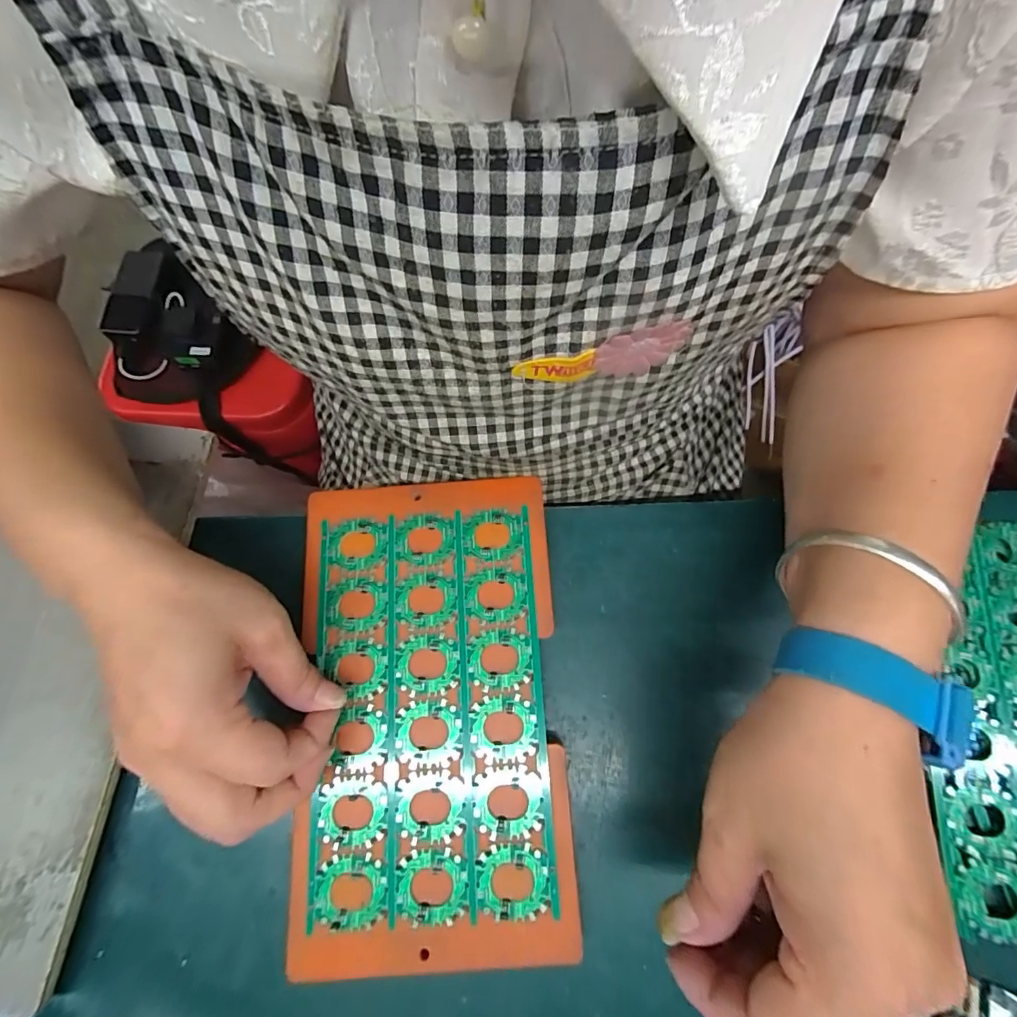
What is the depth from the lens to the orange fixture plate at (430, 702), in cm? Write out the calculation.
Edge pixels: (401, 485), (436, 974)
True span across the view ≈ 26.8 cm
Span in the image = √((436 - 401)² + (974 - 485)²) = 490 px
Focal length ≈ 470 px
Distance from the camera = focal length × true span / span in the image = 470 × 26.8 / 490 = 25.7 cm
